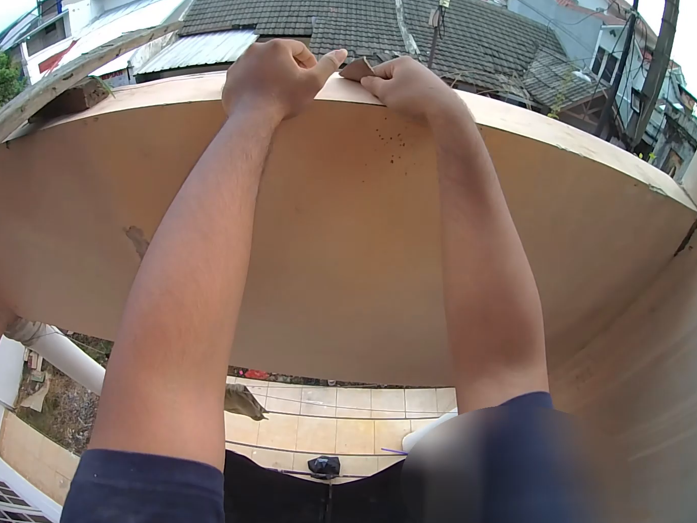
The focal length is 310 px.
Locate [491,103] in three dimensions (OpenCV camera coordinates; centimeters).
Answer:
(21.8, -23.4, 38.9)

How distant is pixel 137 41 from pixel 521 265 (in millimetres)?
789

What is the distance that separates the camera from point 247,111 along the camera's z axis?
255 mm

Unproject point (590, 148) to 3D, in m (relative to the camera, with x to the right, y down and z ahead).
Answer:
(0.401, -0.181, 0.370)

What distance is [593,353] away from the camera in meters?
0.785

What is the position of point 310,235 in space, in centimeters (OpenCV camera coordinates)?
(-6.1, -4.2, 49.9)

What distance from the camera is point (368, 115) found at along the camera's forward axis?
1.068 ft

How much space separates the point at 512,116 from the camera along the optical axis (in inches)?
14.40

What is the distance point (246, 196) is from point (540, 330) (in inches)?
10.91

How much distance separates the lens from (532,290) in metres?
0.241

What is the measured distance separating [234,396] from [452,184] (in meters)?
1.504

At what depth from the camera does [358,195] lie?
1.369ft

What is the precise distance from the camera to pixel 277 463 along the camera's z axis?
2.479 m

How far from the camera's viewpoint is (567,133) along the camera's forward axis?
1.265 feet

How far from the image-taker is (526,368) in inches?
8.95
